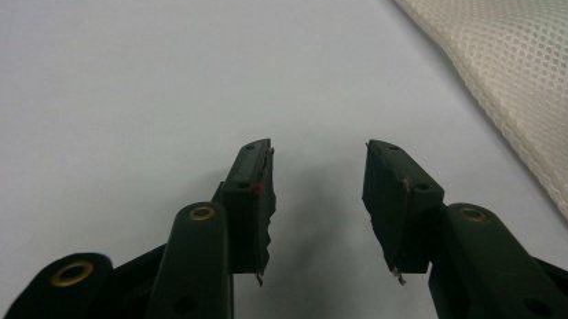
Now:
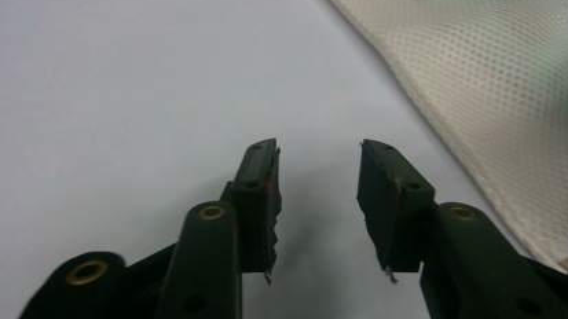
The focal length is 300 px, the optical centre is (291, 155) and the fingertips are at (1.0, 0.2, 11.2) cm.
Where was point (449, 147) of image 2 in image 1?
[517, 154]
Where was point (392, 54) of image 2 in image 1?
[456, 49]
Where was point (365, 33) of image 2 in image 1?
[425, 27]
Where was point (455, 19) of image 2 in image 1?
[530, 14]
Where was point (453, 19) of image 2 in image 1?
[527, 14]
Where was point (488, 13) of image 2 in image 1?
out of view
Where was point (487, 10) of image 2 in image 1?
[567, 5]
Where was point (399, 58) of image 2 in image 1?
[464, 54]
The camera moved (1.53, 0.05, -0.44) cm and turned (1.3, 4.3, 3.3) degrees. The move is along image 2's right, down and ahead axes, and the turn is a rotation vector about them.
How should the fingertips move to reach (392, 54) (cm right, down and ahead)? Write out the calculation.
Same point in image 1: (456, 49)
Lens distortion: small
With the camera's turn undone = (456, 49) rotated by (-1.3, -4.3, -3.3) degrees = (421, 52)
Shift in x = 421 - 392 = 29 px
Pixels from centre = 421 - 291 = 130 px
Depth = (focal length · move right - pixels from centre · move ahead) / shift = (300 · 1.53 - 130 · (-0.44)) / 29 = (459 - (-57.2)) / 29 = 516.2 / 29 = 17.8 cm
Right of the camera = (x - centre x) · depth / focal length = (392 - 291) · 17.8 / 300 = 6.0 cm
Down from the camera = (y - centre y) · depth / focal length = (54 - 155) · 17.8 / 300 = -6.0 cm
From the fingertips = (right, down, depth) - fingertips = (6.0, -6.0, 17.8) - (1.0, 0.2, 11.2) = (5.0, -6.2, 6.6) cm
Is that point where the fingertips would close? no
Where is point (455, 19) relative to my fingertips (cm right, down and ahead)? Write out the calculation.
Same point in image 1: (530, 14)
Lens distortion: small
With the camera's turn undone = (530, 14) rotated by (-1.3, -4.3, -3.3) degrees = (485, 17)
Shift in x = 485 - 455 = 30 px
Pixels from centre = 485 - 291 = 194 px
Depth = (focal length · move right - pixels from centre · move ahead) / shift = (300 · 1.53 - 194 · (-0.44)) / 30 = (459 - (-85.36)) / 30 = 544.36 / 30 = 18.1 cm
Right of the camera = (x - centre x) · depth / focal length = (455 - 291) · 18.1 / 300 = 9.9 cm
Down from the camera = (y - centre y) · depth / focal length = (19 - 155) · 18.1 / 300 = -8.2 cm
From the fingertips = (right, down, depth) - fingertips = (9.9, -8.2, 18.1) - (1.0, 0.2, 11.2) = (8.9, -8.4, 6.9) cm
Is that point where the fingertips would close? no
